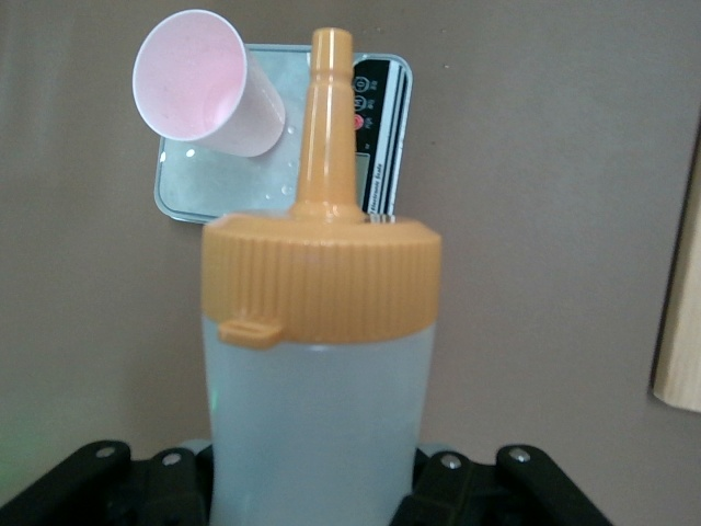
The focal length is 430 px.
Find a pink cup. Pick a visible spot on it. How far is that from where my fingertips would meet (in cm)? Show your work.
Where the fingertips would meet: at (325, 419), depth: about 16.4 cm
Pink cup: at (203, 92), depth: about 30.4 cm
Forward = object depth - fingertip depth = 30.4 - 16.4 = 14.0 cm
Right of the fingertips: about -9.7 cm
Down from the fingertips: about -18.4 cm
Total distance = sqrt(forward^2 + right^2 + down^2) = sqrt(14.0^2 + (-9.7)^2 + (-18.4)^2) = 25.1 cm
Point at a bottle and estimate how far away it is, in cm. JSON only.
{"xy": [320, 289], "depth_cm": 7.6}
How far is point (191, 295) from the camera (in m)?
0.389
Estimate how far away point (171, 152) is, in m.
0.346
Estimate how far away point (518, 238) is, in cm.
31.8
